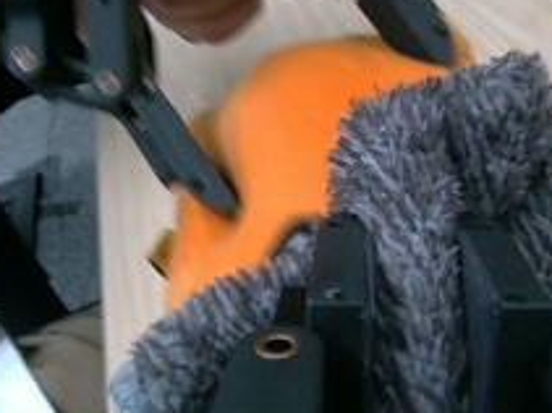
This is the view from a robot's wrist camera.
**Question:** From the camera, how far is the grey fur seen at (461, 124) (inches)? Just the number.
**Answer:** 3.2

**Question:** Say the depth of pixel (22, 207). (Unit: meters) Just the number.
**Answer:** 1.442

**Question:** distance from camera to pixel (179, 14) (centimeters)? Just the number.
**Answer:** 21.2

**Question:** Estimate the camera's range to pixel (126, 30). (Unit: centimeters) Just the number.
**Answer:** 15.8

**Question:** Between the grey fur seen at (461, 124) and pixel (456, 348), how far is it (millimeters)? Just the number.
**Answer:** 32

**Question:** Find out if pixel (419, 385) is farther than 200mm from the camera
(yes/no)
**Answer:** No.

